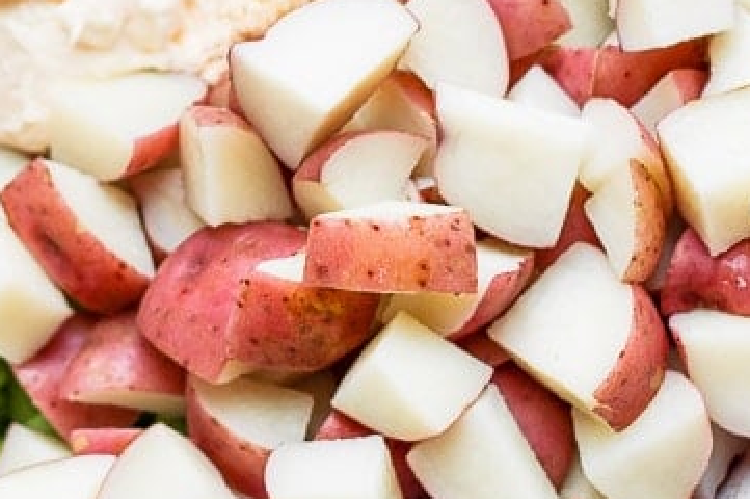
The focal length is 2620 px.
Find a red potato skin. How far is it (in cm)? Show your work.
Pixel: (248, 306)
Endpoints: (146, 292), (372, 325)
Span in pixels = √((372 − 146)² + (325 − 292)²) = 228 px
Physical span ≈ 4.5 cm
Distance from the camera = focal length × physical span ÷ span in pixels = 2620 × 4.5 ÷ 228 = 51.7 cm
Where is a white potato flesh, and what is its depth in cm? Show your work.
Pixel: (572, 325)
Endpoints: (566, 400), (586, 246)
Span in pixels = √((586 − 566)² + (400 − 246)²) = 155 px
Physical span ≈ 3.1 cm
Distance from the camera = focal length × physical span ÷ span in pixels = 2620 × 3.1 ÷ 155 = 52.4 cm
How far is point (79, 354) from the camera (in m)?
0.546
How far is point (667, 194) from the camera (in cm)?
52.4
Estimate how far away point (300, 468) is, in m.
0.515
